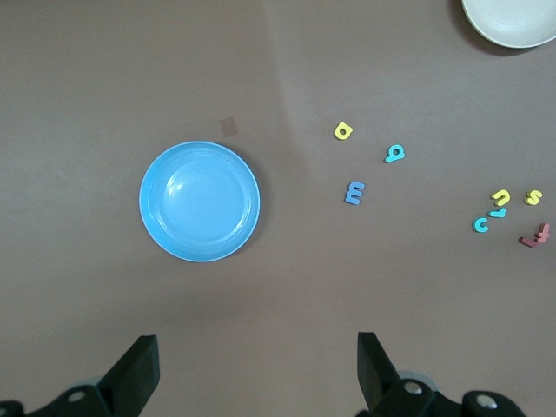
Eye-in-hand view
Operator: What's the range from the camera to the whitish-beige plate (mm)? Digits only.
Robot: 538
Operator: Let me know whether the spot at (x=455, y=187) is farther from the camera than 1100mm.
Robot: no
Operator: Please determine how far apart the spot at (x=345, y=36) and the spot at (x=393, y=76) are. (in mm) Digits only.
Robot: 101
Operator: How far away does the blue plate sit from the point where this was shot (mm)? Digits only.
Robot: 569
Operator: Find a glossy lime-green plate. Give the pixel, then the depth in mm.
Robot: can't see any glossy lime-green plate
